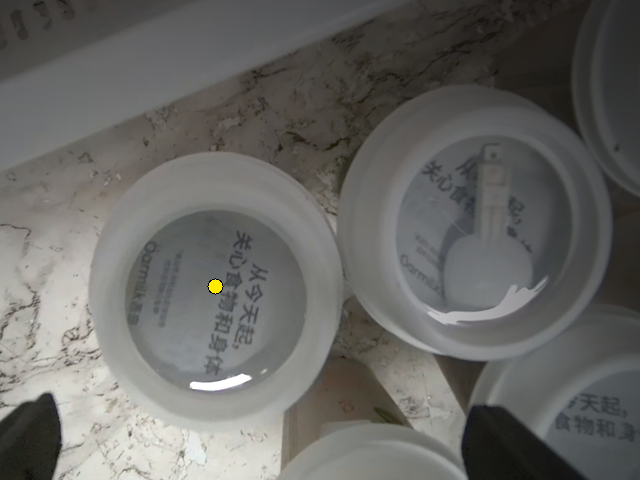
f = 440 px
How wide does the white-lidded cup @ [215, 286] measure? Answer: 2.5 inches
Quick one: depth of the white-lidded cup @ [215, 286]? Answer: 4.4 inches
